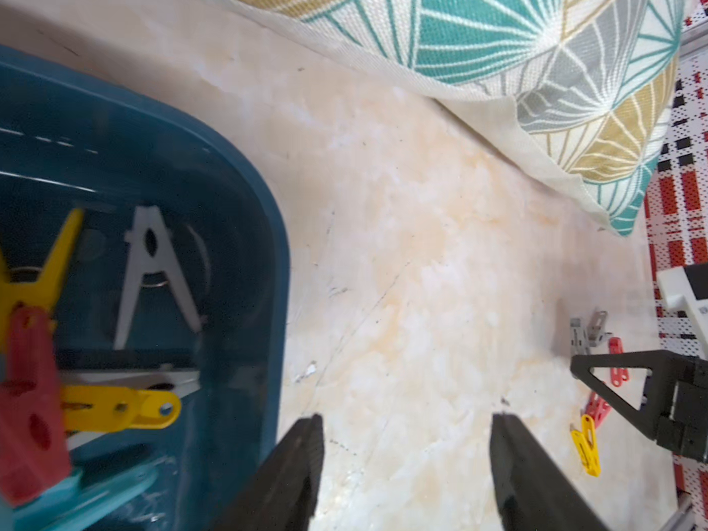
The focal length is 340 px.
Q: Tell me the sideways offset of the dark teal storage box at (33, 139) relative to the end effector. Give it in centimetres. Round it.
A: 13 centimetres to the left
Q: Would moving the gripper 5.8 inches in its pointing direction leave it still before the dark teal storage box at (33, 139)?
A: No
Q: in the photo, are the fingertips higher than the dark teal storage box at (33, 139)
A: No
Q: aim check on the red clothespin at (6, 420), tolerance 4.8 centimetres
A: No
